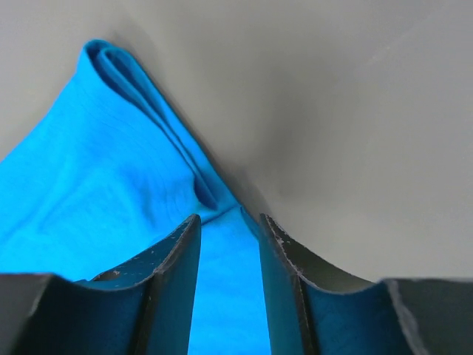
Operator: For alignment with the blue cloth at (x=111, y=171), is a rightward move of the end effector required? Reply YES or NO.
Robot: NO
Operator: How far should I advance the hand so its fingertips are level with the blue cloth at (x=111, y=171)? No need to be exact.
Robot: Roughly 2in
